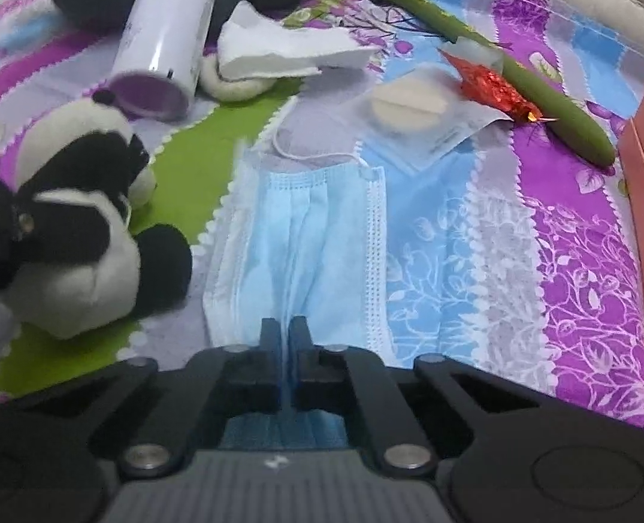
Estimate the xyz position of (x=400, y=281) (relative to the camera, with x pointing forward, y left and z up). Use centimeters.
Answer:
(20.4, -3.6, -1.0)

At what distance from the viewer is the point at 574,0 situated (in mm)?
497

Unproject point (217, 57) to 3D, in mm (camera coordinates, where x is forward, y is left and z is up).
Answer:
(308, 78, 155)

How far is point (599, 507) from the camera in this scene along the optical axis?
0.047 m

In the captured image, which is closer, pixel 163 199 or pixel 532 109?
pixel 163 199

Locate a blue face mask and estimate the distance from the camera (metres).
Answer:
[302,241], 0.200 metres

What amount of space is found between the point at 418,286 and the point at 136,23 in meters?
0.241

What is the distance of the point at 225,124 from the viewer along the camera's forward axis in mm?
271

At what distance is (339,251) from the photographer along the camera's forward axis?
0.652 feet

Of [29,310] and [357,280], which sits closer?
[29,310]

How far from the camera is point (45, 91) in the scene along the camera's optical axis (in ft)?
0.882

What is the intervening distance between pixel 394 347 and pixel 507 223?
4.28 inches

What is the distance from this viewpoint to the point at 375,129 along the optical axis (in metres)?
0.283

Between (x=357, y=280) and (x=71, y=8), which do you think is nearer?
(x=357, y=280)

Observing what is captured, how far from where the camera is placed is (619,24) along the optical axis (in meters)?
0.489

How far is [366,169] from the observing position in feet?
0.766

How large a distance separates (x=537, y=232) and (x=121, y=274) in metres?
0.212

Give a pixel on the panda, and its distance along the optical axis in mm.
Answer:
[82,297], 130 mm

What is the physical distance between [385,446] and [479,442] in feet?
0.052
